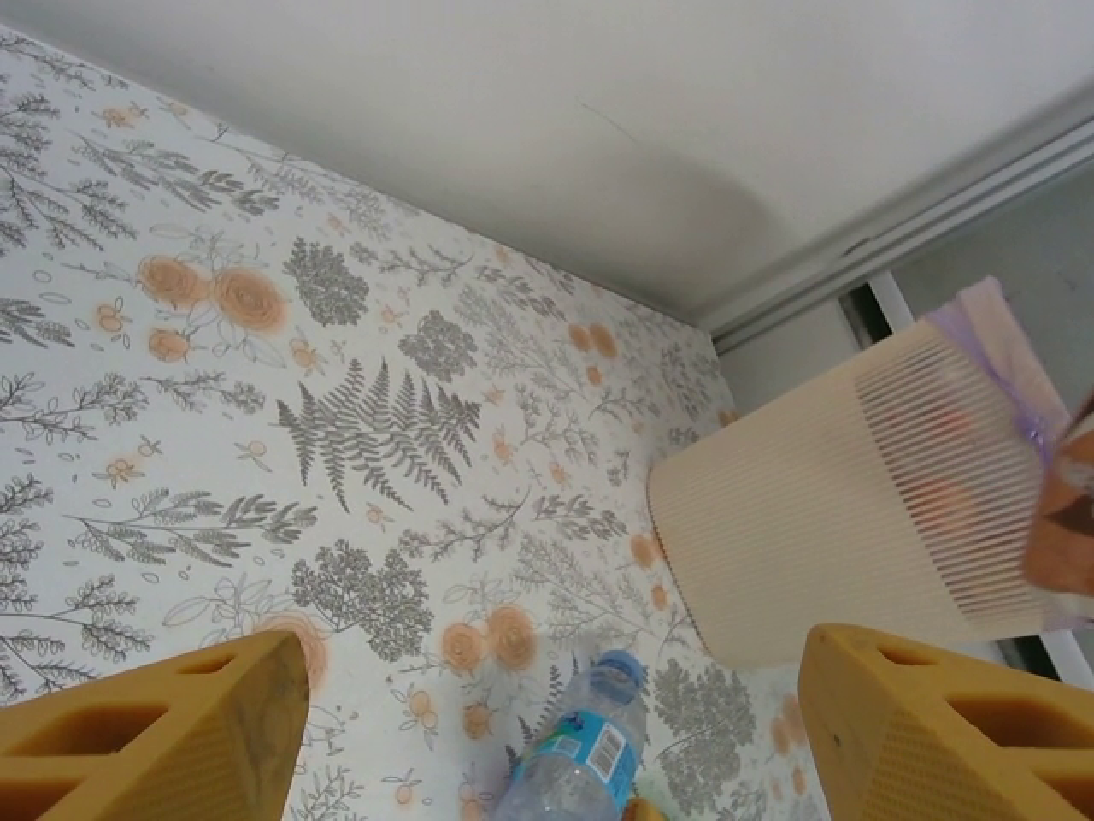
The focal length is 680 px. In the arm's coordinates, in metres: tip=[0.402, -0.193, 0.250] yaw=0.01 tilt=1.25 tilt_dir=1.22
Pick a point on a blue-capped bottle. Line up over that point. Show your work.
Blue-capped bottle: at (575, 777)
Going straight down, the gripper lands at: (55, 816)
Error right in the picture: about 0.192 m
Error up in the picture: about 0.025 m
Picture right, in the arm's axes = (cos(yaw), sin(yaw)) = (cos(0.01), sin(0.01)) = (1.000, 0.010)
Picture up, in the arm's axes = (-sin(yaw), cos(yaw)) = (-0.010, 1.000)
Move = error right * picture right + error up * picture up = 0.192 * (1.000, 0.010) + 0.025 * (-0.010, 1.000) = (0.192, 0.027) m
New position = tip + move = (0.402, -0.193) + (0.192, 0.027) = (0.594, -0.166) m
Distance to move = sqrt(0.192^2 + 0.027^2) = 0.194 m
Lined up before the move (within 0.02 m)? 0.194 >= 0.02, so no
